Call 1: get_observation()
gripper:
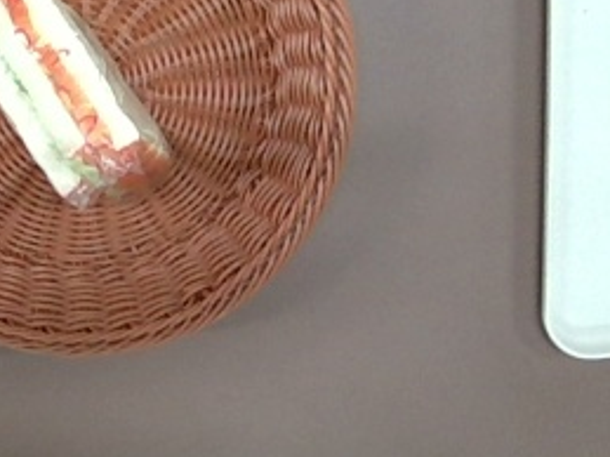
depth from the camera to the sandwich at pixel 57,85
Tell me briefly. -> Estimated at 0.417 m.
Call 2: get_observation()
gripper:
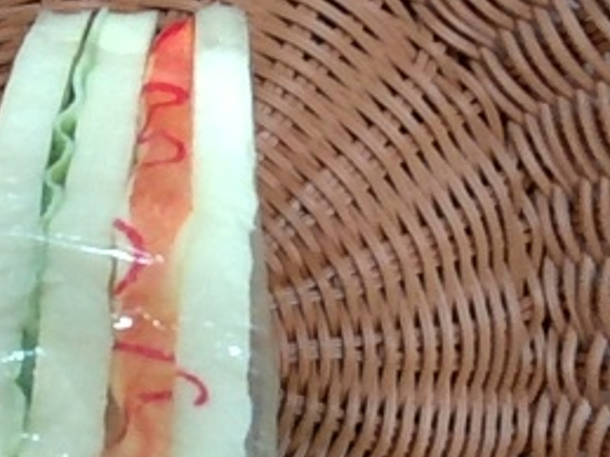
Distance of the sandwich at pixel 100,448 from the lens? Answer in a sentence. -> It's 0.134 m away.
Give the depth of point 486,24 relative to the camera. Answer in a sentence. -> It's about 0.215 m away.
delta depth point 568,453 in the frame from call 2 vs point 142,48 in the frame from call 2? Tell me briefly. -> Looks like 0.056 m.
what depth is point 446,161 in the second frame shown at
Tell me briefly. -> Somewhere near 0.227 m.
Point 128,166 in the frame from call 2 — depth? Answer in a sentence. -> It's 0.163 m away.
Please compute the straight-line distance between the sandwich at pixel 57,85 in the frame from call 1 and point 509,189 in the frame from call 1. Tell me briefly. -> roughly 0.292 m
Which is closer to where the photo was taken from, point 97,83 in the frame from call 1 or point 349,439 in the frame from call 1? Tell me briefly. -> Point 97,83 in the frame from call 1, it seems.
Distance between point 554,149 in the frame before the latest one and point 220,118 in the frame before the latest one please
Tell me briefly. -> Straight line: 0.202 m.
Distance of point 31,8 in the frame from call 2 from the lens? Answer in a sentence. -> I'd say 0.204 m.
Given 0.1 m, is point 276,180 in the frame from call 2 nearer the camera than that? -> no
